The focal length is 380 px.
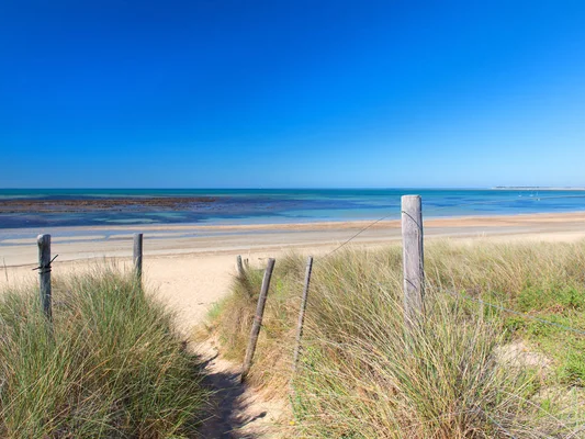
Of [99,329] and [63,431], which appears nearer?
[63,431]

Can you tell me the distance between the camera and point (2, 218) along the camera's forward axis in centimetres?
3226

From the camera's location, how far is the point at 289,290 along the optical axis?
560cm

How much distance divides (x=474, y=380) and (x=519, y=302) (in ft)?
10.6

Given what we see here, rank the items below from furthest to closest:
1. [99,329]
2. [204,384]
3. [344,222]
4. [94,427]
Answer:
[344,222] → [204,384] → [99,329] → [94,427]

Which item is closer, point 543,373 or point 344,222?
point 543,373

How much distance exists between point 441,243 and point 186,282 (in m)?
7.05

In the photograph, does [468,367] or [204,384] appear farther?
[204,384]

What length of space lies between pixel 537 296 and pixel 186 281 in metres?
8.80

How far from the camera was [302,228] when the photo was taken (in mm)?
24649

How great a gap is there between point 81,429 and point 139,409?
0.64 metres

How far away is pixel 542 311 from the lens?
15.3 feet

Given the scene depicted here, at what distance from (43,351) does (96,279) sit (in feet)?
7.53

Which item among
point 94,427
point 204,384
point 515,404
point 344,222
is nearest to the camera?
point 515,404

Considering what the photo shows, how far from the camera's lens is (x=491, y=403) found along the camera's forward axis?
7.88 feet

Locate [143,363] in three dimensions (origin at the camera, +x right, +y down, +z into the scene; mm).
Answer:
(-1353, 1313, 3492)

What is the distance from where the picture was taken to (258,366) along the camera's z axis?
488 cm

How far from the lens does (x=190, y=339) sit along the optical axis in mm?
6511

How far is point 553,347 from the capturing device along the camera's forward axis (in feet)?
11.7

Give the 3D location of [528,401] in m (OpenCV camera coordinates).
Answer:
(1.45, 1.12, 2.26)

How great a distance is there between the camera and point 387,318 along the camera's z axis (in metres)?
3.48

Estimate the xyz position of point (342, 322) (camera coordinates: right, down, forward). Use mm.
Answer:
(514, 1042, 3814)

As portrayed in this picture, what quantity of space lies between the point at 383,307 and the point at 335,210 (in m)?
41.1
